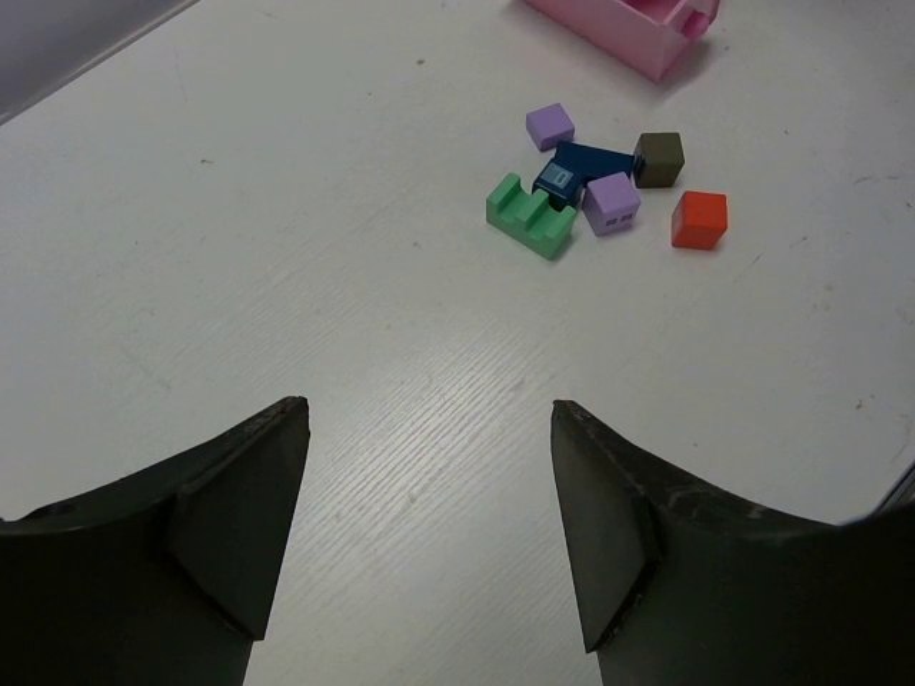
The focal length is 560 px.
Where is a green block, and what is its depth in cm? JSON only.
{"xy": [522, 215], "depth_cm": 40.0}
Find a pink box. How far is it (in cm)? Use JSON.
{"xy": [646, 35], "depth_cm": 44.7}
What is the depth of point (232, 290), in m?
0.423
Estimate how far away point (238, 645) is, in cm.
10.3
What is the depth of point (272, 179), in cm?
45.9
